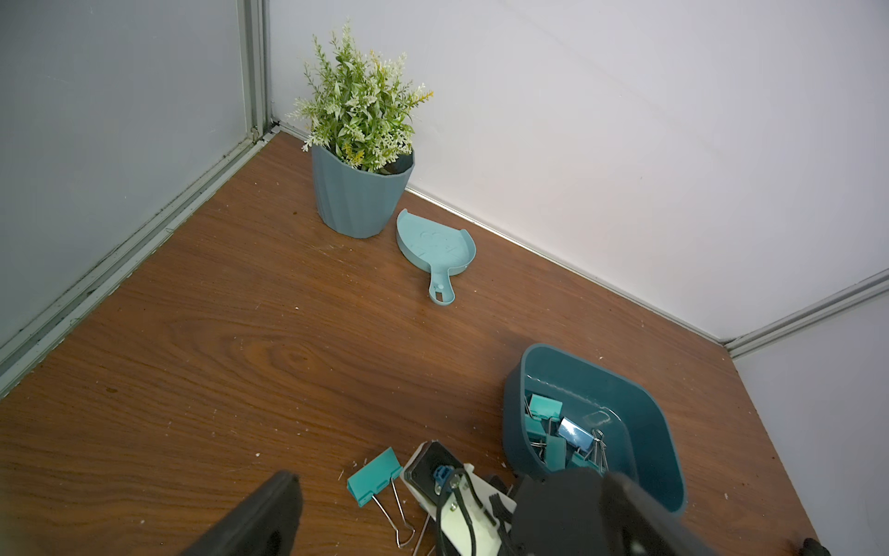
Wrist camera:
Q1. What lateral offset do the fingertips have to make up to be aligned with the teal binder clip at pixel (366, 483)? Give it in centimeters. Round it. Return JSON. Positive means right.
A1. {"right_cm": -8}

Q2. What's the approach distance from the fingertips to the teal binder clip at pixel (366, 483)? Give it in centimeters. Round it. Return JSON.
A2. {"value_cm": 13}

